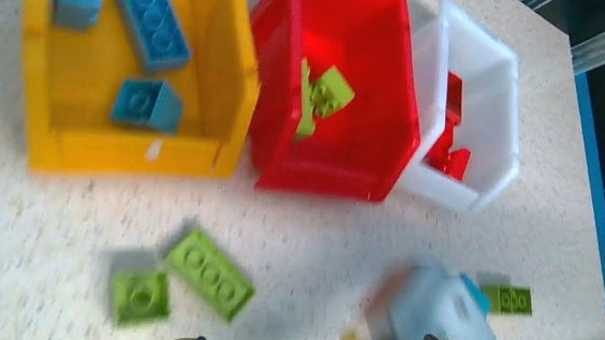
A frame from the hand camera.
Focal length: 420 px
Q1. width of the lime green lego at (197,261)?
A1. 31 millimeters

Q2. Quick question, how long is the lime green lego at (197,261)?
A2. 64 millimeters

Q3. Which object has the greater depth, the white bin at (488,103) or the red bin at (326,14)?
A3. the white bin

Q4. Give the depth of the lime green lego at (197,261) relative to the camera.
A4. 287 millimeters

